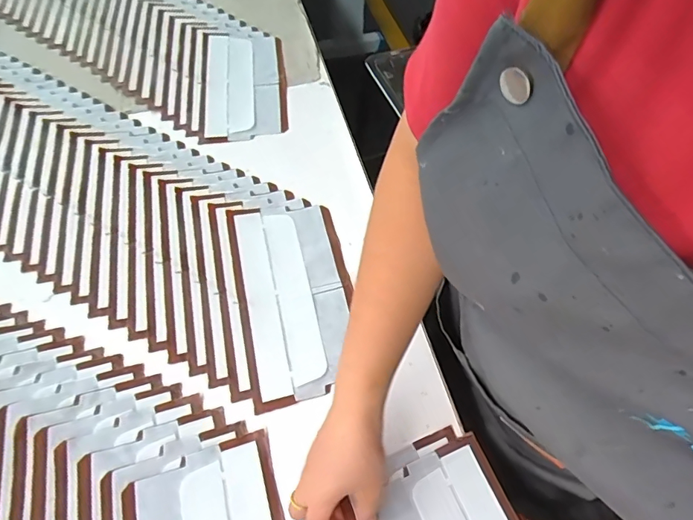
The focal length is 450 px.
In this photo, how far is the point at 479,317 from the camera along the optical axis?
0.269 metres

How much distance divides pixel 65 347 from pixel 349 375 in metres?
0.326

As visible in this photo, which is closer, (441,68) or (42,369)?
(441,68)

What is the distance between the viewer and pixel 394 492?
16.17 inches

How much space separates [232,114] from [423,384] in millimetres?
476

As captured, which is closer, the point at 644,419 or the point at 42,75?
the point at 644,419

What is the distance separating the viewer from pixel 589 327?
0.178 metres

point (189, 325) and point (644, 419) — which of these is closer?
point (644, 419)

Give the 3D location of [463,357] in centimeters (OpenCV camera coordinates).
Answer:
(11.3, 9.3, 42.8)

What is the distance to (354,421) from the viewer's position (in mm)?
343

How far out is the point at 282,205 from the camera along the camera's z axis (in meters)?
0.595

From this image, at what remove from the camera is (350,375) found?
13.67 inches

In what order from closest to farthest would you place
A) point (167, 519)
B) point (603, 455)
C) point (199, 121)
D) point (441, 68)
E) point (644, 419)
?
point (644, 419), point (603, 455), point (441, 68), point (167, 519), point (199, 121)

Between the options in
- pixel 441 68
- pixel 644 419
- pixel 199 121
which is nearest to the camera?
pixel 644 419

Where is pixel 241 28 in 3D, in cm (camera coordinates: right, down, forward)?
(-18.0, -40.3, 80.8)

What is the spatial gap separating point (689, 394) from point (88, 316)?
0.544m

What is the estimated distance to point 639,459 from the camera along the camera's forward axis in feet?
0.651

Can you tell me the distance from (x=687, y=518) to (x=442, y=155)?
0.625 ft

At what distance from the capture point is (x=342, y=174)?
715mm

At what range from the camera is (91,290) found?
0.534 metres

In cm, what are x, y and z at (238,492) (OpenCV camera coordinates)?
(-9.6, 20.8, 41.7)

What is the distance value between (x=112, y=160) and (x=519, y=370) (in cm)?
59.2

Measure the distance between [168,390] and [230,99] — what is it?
1.440 feet
